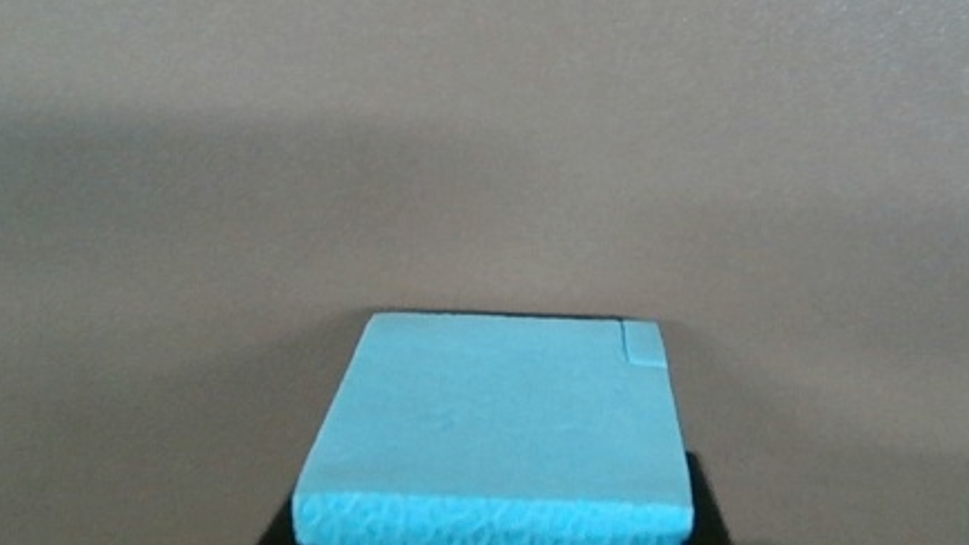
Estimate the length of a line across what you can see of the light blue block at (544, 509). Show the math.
Physical size: about 5.3 cm
Opposite edges: (295, 509), (691, 509)
Apparent size = 691 - 295 = 396 px
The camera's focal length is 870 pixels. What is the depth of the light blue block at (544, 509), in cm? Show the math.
Distance = focal length * physical size / apparent size = 870 * 5.3 / 396 = 11.6 cm
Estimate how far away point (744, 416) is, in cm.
18.9
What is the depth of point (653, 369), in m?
0.16
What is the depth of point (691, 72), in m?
0.18
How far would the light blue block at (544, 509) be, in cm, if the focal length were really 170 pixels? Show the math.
Distance = focal length * physical size / apparent size = 170 * 5.3 / 396 = 2.3 cm
